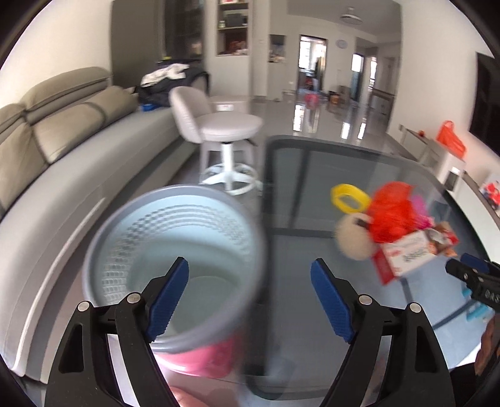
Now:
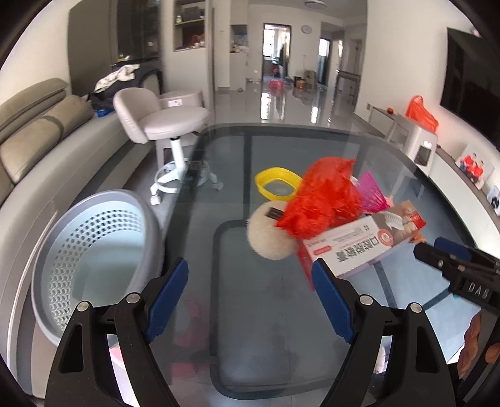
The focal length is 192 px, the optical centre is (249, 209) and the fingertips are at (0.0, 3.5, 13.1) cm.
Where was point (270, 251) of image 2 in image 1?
[357, 252]
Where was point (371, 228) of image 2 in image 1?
[422, 240]
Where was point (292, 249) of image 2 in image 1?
[371, 252]
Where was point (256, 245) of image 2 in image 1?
[345, 247]
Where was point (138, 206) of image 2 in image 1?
[228, 203]
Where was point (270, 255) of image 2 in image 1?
[355, 256]
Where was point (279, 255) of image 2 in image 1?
[362, 256]
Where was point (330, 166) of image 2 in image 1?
[399, 189]
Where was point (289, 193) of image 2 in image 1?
[359, 207]
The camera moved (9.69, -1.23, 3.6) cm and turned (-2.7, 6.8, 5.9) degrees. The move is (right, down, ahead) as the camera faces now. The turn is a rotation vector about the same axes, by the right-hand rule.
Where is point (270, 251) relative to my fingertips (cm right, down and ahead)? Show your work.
In image 1: (357, 252)
Lens distortion: too large to triangulate
Depth ≈ 20.1 cm
Right of the camera = (x - centre x) × depth / focal length = (270 - 249) × 20.1 / 192 = 2.2 cm
Down from the camera = (y - centre y) × depth / focal length = (251 - 209) × 20.1 / 192 = 4.4 cm
Offset = (right, down, depth) - fingertips = (2.2, 4.4, 20.1) - (0.0, 3.5, 13.1) = (2.2, 0.9, 7.0) cm
Between the fingers? no
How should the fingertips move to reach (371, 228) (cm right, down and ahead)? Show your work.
In image 1: (422, 240)
Lens distortion: too large to triangulate
Depth ≈ 19.8 cm
Right of the camera ≈ 14.7 cm
Down from the camera ≈ 2.2 cm
Offset = (right, down, depth) - fingertips = (14.7, 2.2, 19.8) - (0.0, 3.5, 13.1) = (14.7, -1.3, 6.7) cm
Between the fingers? no
